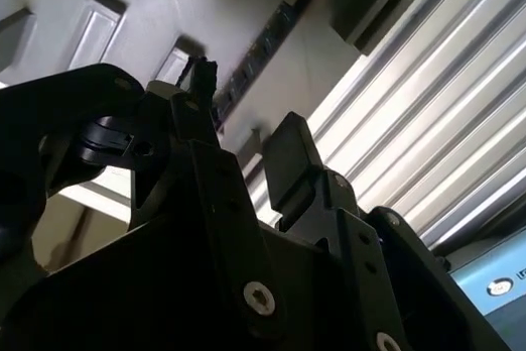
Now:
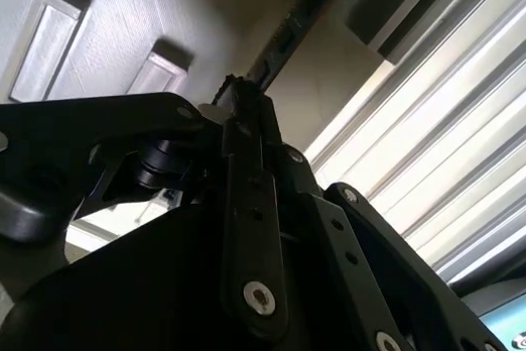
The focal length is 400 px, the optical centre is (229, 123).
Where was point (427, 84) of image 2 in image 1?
[400, 71]
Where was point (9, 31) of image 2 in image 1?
[61, 32]
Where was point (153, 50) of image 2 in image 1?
[176, 46]
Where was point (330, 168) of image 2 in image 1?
[321, 143]
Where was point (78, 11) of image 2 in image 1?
[118, 16]
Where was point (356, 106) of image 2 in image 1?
[341, 90]
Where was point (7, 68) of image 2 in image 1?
[60, 61]
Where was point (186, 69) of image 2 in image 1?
hidden
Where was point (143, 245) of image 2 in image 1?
on the gripper
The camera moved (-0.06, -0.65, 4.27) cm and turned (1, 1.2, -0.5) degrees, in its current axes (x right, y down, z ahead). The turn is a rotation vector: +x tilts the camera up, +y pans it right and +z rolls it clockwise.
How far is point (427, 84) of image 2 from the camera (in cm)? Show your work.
Match in image 1: (400, 71)
Lens distortion: small
Without the rotation = (400, 71) rotated by (-1, -1.2, 0.5) degrees = (390, 80)
Shift in x = 390 - 427 = -37 px
Pixels from centre = 390 - 229 = 161 px
Depth = (focal length * move right - pixels from centre * move ahead) / shift = (400 * (-0.06) - 161 * 4.27) / (-37) = (-24 - 687.47) / (-37) = -711.47 / (-37) = 19.2 cm
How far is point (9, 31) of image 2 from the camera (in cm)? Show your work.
Match in image 1: (61, 32)
Lens distortion: small
Without the rotation = (61, 32) rotated by (-1, -1.2, 0.5) degrees = (53, 37)
Shift in x = 53 - 9 = 44 px
Pixels from centre = 53 - 229 = -176 px
Depth = (focal length * move right - pixels from centre * move ahead) / shift = (400 * (-0.06) - (-176) * 4.27) / 44 = (-24 - (-751.52)) / 44 = 727.52 / 44 = 16.5 cm
